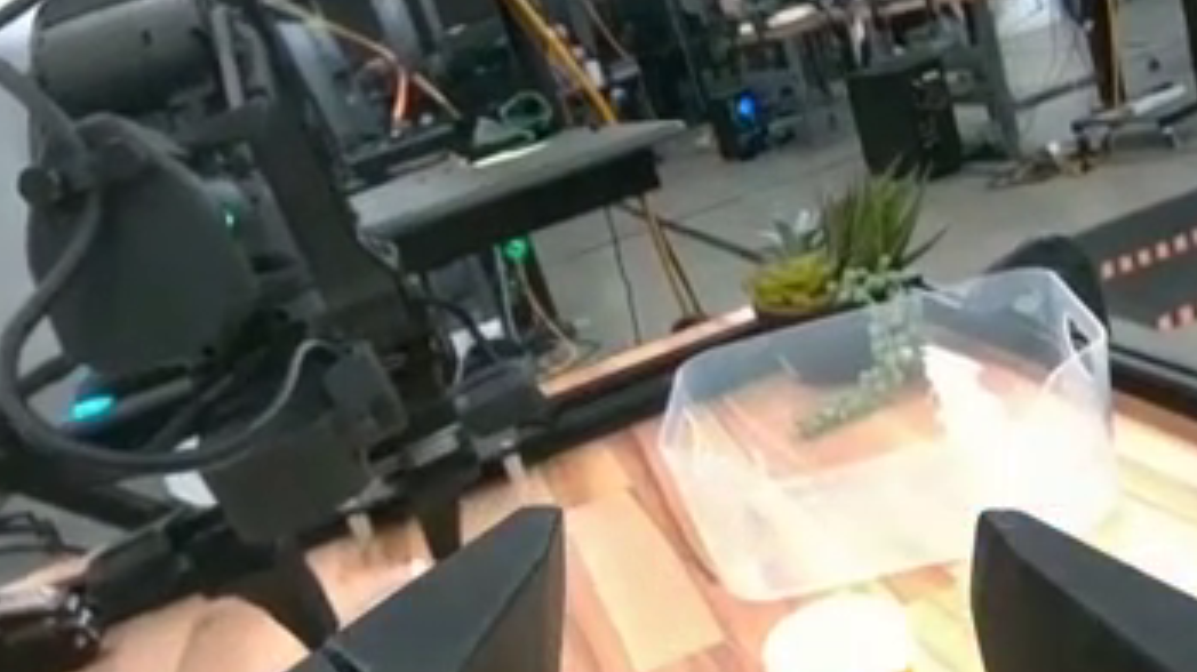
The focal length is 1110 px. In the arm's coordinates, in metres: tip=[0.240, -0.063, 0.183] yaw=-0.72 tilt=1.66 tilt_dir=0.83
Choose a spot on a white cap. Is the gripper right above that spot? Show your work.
White cap: pixel (842, 646)
Spot straight below the gripper: below the image
Error right in the image ≈ 0.000 m
Error up in the image ≈ 0.206 m
Image right, in the arm's axes = (cos(yaw), sin(yaw)) = (cos(-0.72), sin(-0.72)) = (0.752, -0.659)
Image up, in the arm's axes = (-sin(yaw), cos(yaw)) = (0.659, 0.752)
Move = error right × image right + error up × image up = 0.000 × (0.752, -0.659) + 0.206 × (0.659, 0.752) = (0.136, 0.155) m
Target = tip + move = (0.240, -0.063) + (0.136, 0.155) = (0.376, 0.092) m
Distance to move = √(0.136² + 0.155²) = 0.206 m
Lined up (within 0.02 m)? 0.206 ≥ 0.02, so no
